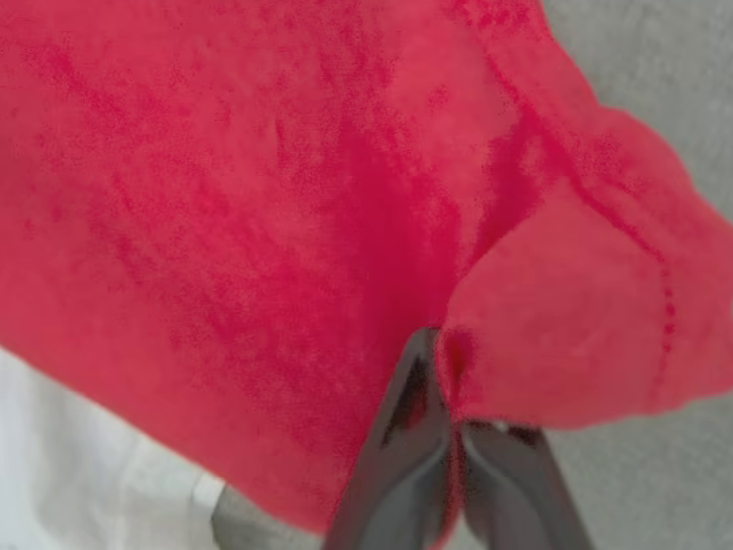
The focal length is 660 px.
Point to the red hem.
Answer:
[599, 301]

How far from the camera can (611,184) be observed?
15.1 centimetres

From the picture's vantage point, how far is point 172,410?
0.544 feet

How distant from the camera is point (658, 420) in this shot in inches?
6.37

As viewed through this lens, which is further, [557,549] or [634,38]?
[634,38]

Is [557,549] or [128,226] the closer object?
[557,549]

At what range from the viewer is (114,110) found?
163 mm

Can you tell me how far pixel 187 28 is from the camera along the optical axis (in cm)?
15.8

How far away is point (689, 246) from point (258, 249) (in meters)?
0.10

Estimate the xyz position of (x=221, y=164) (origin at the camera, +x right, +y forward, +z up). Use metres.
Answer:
(-0.034, 0.161, 0.026)

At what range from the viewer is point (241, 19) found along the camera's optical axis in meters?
0.16

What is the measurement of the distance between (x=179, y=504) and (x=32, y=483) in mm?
35

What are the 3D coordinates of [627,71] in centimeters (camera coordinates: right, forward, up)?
(6.2, 15.2, 4.9)

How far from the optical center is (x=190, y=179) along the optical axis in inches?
6.41

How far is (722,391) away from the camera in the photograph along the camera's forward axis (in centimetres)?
15.9

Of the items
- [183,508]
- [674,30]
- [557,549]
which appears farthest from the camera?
[183,508]

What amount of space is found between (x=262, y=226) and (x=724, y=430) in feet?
0.42
